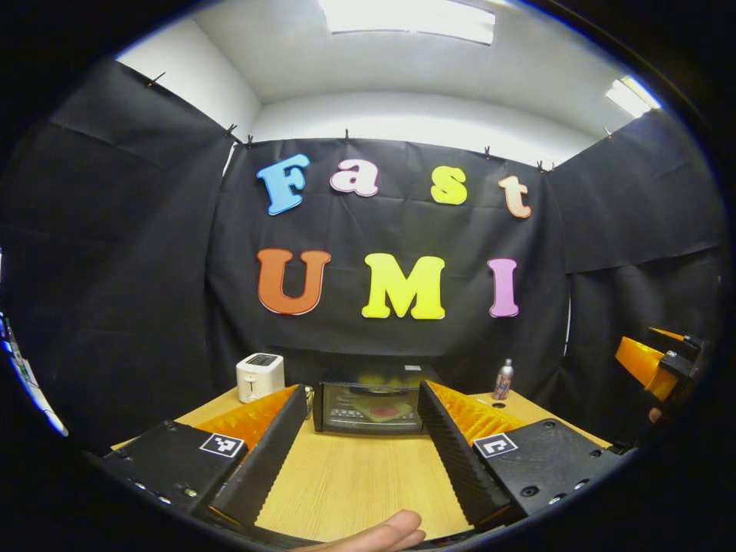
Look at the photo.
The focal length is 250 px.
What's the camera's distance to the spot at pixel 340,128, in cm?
122.3 cm from the camera.
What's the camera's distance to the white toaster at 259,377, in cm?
63.1 cm from the camera.
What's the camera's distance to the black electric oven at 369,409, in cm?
53.1 cm from the camera.
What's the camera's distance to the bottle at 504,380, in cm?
69.2 cm from the camera.
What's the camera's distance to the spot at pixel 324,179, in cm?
105.5 cm from the camera.
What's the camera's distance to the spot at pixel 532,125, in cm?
130.2 cm from the camera.
